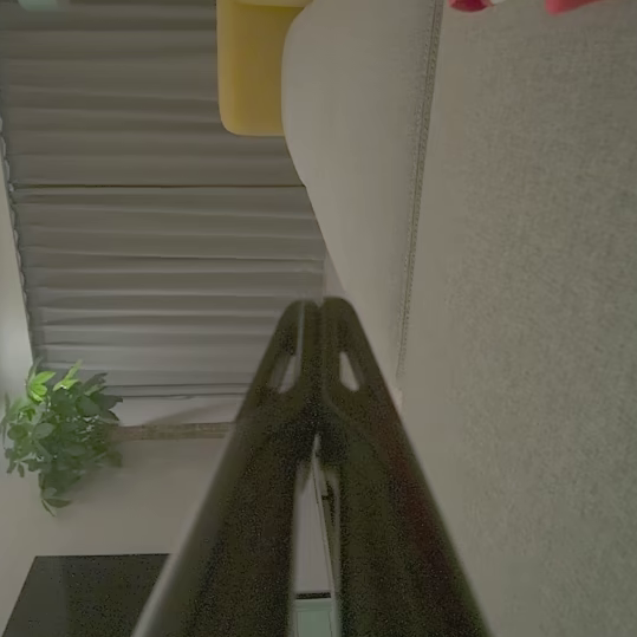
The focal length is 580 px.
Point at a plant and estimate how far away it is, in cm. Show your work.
Location: (57, 421)
Opposite edges: (27, 386), (90, 470)
Size in pixels = sqrt((90 - 27)^2 + (470 - 386)^2) = 105 px
Physical size: about 62.2 cm
Depth = focal length * physical size / size in pixels = 580 * 62.2 / 105 = 343.6 cm
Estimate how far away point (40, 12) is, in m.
3.363
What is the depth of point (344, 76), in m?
0.788
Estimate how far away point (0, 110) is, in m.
3.502
